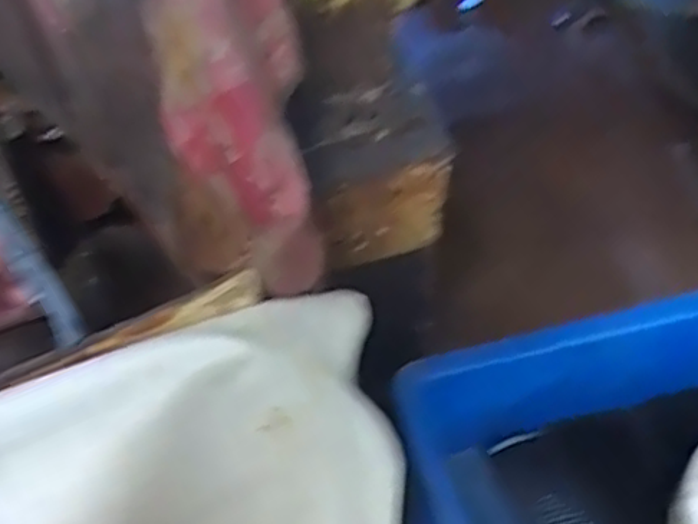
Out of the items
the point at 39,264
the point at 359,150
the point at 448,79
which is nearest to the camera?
the point at 39,264

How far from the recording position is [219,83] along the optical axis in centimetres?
54.8

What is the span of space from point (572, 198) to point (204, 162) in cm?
191.2

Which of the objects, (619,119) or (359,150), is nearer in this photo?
(359,150)

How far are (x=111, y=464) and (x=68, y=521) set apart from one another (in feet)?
0.135

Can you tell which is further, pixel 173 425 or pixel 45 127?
pixel 45 127

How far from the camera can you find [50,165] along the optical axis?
0.673m

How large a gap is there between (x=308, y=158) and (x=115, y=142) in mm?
210

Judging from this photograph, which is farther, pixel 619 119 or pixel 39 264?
pixel 619 119

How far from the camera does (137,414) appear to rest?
0.481m

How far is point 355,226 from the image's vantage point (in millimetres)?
860

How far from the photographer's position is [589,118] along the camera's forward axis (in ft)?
7.385

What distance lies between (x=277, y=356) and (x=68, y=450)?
0.443 feet

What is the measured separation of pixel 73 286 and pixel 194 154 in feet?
0.491

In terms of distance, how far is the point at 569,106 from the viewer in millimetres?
2252

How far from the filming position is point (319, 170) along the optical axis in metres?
0.812

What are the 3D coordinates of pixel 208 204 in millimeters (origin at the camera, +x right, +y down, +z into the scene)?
(-99, -41, 577)

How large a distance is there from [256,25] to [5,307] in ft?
0.863

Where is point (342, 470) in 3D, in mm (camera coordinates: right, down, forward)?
(-4, 118, 464)

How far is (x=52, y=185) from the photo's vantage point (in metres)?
0.678

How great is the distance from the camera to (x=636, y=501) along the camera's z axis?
0.651m

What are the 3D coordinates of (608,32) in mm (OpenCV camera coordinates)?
(662, -587, 2114)

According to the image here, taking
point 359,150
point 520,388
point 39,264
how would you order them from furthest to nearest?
point 359,150 → point 520,388 → point 39,264
